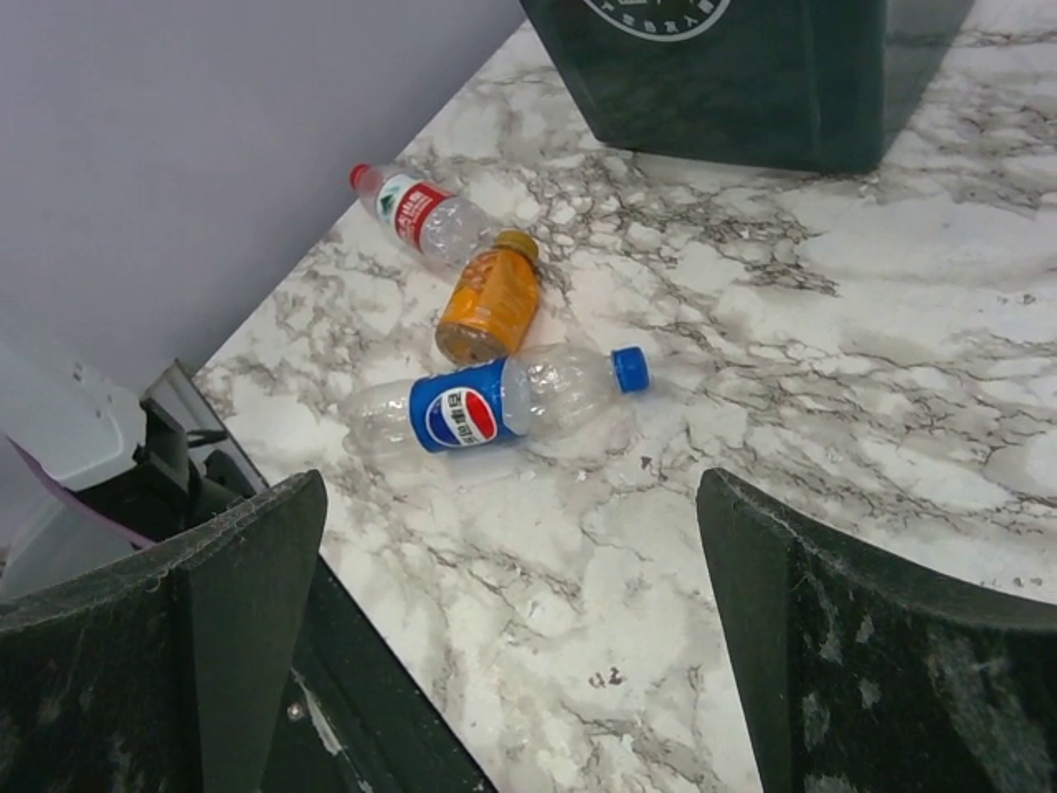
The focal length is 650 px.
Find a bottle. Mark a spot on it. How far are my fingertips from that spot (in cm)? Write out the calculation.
Where the fingertips would meet: pixel (508, 486), depth ≈ 14.9 cm
Bottle: pixel (540, 392), depth ≈ 48.4 cm
Forward = object depth - fingertip depth = 48.4 - 14.9 = 33.5 cm
Right of the fingertips ≈ 1.1 cm
Down from the fingertips ≈ -2.6 cm
Distance = sqrt(forward^2 + right^2 + down^2) = sqrt(33.5^2 + 1.1^2 + (-2.6)^2) = 33.6 cm
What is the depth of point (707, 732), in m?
0.34
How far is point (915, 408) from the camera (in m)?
0.37
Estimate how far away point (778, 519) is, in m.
0.11
